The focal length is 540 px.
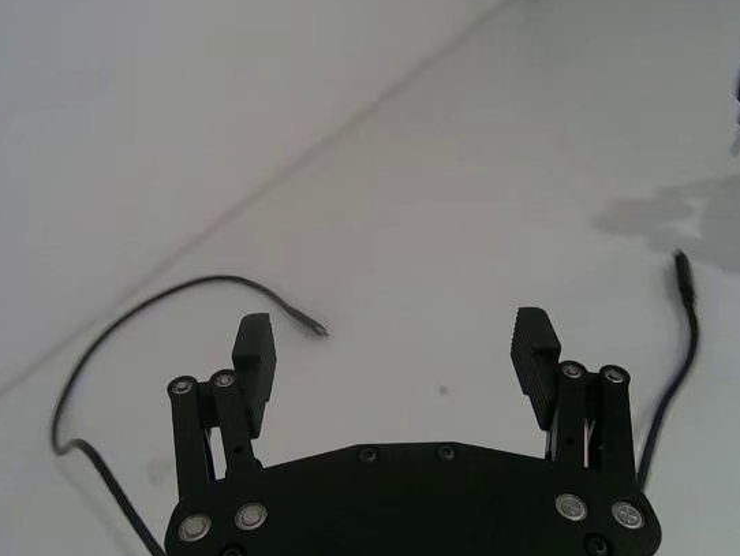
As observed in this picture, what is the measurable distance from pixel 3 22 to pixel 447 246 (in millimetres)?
341

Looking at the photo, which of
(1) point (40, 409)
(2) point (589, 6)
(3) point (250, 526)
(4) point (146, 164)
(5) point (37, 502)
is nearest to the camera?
(3) point (250, 526)

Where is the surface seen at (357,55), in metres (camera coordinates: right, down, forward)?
(-0.015, -0.252, 0.619)

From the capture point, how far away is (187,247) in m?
0.503

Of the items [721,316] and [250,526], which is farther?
[721,316]

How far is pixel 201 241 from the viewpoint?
511mm

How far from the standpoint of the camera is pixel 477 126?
25.62 inches

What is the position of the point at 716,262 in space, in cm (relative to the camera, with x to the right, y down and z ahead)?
(24.8, -1.1, 37.9)

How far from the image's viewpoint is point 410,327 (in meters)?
0.376

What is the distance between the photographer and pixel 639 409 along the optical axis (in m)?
0.295

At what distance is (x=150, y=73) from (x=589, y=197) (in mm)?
383

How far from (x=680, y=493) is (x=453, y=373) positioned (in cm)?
13.6

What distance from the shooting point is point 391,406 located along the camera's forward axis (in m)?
0.320

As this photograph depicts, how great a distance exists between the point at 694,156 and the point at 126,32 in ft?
1.626

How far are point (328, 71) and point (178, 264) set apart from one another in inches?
10.50

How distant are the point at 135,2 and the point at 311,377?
1.008ft

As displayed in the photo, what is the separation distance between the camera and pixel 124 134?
427 millimetres

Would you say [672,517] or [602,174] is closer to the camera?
[672,517]

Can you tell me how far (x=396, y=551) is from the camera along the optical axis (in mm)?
96

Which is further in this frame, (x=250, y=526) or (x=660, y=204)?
(x=660, y=204)

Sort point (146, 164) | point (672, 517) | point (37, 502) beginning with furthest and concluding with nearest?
1. point (146, 164)
2. point (37, 502)
3. point (672, 517)

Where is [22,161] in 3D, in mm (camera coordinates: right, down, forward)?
(-239, -80, 373)

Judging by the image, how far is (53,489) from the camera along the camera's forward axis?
12.03 inches
